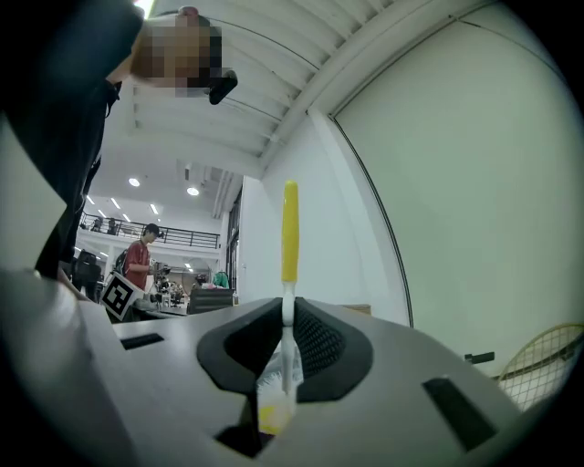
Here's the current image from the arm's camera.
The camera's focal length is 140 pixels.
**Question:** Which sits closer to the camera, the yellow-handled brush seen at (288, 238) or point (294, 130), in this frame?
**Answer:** the yellow-handled brush seen at (288, 238)

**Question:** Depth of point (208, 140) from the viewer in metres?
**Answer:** 1.49 meters

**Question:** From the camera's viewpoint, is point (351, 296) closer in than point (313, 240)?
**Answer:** yes

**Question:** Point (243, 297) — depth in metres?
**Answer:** 2.03 meters

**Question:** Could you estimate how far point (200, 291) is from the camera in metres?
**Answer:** 1.25 meters

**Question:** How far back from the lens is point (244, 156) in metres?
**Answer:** 1.76 meters

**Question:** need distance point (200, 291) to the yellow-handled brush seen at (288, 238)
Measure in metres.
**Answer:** 1.65 meters

